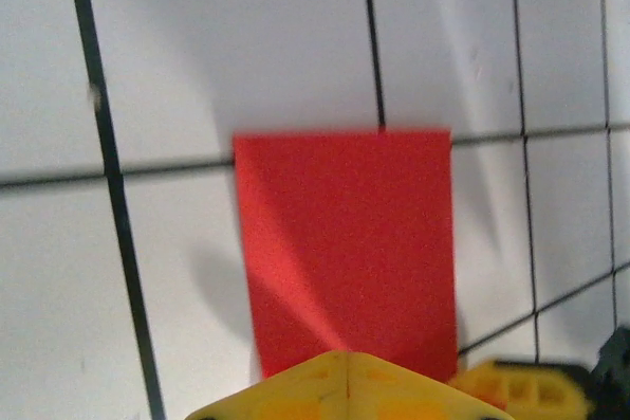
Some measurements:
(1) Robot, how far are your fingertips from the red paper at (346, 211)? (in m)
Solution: 0.076
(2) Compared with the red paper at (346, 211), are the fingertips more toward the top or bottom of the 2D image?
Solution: bottom
